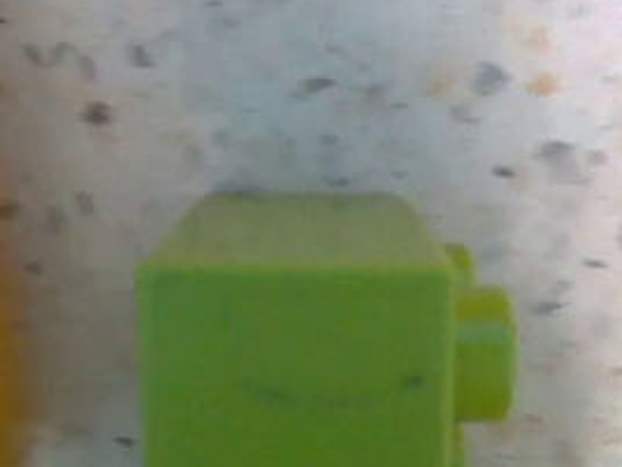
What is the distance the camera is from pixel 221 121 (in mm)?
83

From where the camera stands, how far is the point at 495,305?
0.212 ft

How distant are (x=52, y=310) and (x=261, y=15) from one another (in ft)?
0.111

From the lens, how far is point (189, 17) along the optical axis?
0.268 feet

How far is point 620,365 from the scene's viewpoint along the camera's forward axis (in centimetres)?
8.6

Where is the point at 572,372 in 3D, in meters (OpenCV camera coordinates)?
(0.025, 0.014, 0.086)

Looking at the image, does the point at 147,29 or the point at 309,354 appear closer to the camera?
the point at 309,354

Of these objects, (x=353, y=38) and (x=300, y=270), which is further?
(x=353, y=38)

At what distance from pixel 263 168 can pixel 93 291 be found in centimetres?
2.0

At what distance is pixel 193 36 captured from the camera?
0.269ft

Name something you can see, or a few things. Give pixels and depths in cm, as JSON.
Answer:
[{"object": "green lego", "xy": [293, 442], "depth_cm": 5.6}]

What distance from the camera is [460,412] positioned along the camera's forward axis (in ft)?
0.209

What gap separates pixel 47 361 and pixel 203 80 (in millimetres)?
31

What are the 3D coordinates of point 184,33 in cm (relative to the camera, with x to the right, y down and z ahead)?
(-1.1, -1.8, 8.2)

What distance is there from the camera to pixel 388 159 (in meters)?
0.083

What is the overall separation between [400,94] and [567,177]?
17 mm

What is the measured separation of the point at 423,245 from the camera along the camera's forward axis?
0.061m
